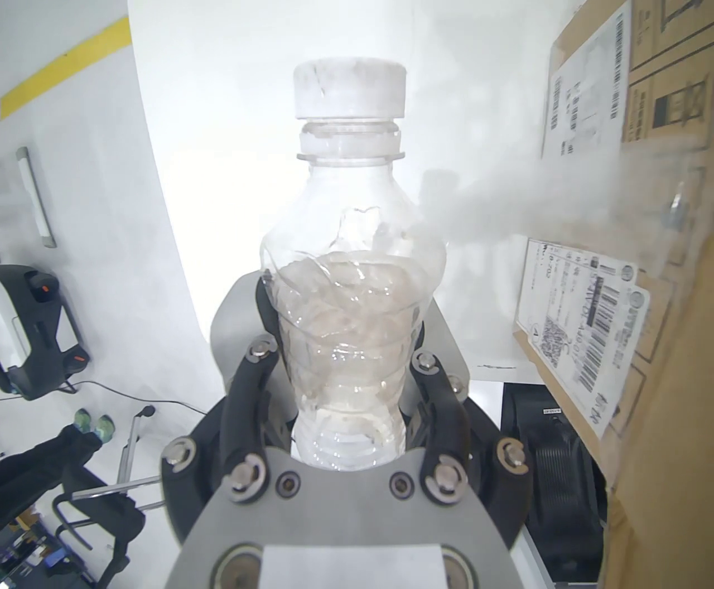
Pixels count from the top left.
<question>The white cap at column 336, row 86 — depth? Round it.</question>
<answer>0.07 metres</answer>
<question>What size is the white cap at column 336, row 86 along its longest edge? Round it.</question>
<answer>0.03 metres</answer>
